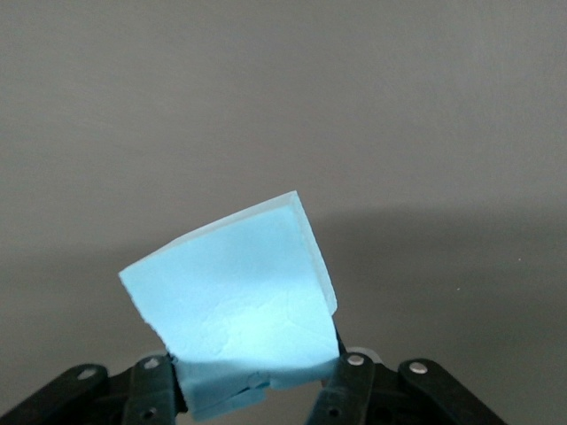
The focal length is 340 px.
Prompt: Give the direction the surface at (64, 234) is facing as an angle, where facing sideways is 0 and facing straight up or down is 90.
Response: 90°

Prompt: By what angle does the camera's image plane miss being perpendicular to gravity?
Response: 10°

